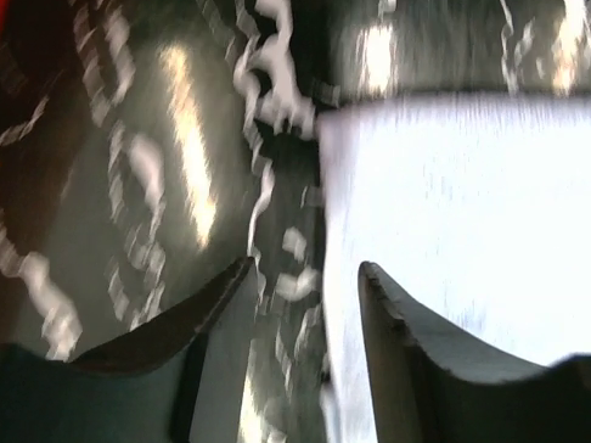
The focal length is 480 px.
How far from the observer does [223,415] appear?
3.34 inches

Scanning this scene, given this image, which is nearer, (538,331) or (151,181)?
(151,181)

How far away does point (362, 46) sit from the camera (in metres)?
0.158

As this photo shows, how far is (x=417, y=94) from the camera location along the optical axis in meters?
0.166

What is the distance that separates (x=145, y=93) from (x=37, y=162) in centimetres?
5.1

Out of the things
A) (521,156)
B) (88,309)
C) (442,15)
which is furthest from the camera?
(88,309)

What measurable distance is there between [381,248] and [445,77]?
7.3 cm

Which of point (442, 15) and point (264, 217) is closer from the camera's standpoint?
point (442, 15)

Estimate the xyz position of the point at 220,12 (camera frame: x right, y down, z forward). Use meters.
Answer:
(-0.024, -0.068, 0.153)

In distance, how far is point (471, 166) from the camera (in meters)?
0.178

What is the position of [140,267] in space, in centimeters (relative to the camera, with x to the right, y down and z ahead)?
(-6.5, 1.9, 20.1)

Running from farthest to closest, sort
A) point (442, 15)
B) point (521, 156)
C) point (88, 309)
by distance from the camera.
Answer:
1. point (88, 309)
2. point (521, 156)
3. point (442, 15)

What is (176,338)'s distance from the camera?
0.084 meters

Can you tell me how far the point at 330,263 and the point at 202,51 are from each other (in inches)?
3.84

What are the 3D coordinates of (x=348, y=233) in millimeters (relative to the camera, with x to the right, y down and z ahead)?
(22, 5, 194)

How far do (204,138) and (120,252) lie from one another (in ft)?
0.206

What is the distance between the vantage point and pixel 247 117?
0.170 meters

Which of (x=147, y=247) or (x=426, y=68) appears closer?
(x=426, y=68)

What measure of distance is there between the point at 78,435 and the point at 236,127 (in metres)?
0.141

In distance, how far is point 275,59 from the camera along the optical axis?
160 millimetres

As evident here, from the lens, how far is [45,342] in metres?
0.221

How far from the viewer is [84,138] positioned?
0.568 feet
